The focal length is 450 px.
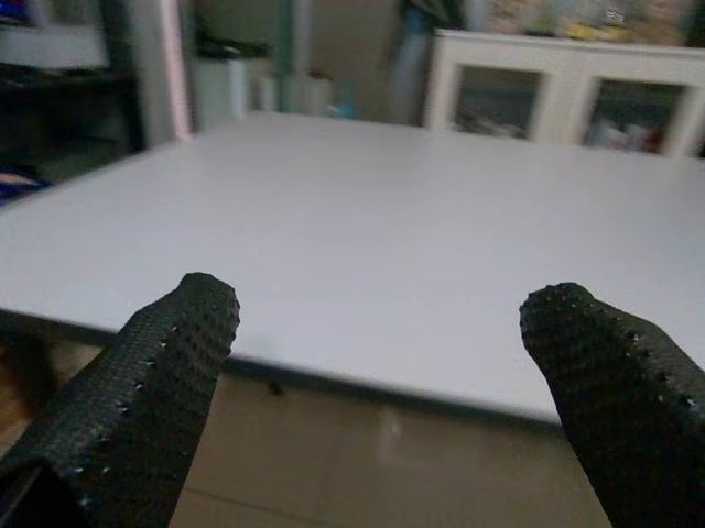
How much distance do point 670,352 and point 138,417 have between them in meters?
0.081

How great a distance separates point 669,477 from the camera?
62mm

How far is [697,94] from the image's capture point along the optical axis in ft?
3.598

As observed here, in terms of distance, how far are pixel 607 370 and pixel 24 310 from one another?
12.34 inches

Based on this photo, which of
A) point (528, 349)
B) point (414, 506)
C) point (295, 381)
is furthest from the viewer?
point (414, 506)

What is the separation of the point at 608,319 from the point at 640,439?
21 millimetres

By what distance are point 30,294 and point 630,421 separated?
0.333 metres

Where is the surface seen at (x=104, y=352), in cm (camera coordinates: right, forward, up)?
(-4.2, 7.5, -1.6)

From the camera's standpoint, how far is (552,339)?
0.093m

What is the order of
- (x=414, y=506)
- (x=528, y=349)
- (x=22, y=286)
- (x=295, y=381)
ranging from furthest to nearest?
1. (x=414, y=506)
2. (x=22, y=286)
3. (x=295, y=381)
4. (x=528, y=349)

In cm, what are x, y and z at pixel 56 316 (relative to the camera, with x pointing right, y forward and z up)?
(-17.8, 26.9, -3.4)

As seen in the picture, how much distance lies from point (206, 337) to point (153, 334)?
0.014m

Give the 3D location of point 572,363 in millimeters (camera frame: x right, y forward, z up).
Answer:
(43, 86, -20)

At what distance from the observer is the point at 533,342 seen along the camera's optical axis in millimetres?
100

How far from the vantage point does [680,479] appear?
0.061m

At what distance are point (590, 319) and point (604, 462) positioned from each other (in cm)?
2.4

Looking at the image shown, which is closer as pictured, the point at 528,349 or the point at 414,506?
the point at 528,349

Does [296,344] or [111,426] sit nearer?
[111,426]

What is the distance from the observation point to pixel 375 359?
9.88 inches

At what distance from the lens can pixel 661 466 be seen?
0.209 feet

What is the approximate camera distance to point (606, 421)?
75 mm

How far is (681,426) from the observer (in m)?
0.061

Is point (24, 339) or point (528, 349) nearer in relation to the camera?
point (528, 349)
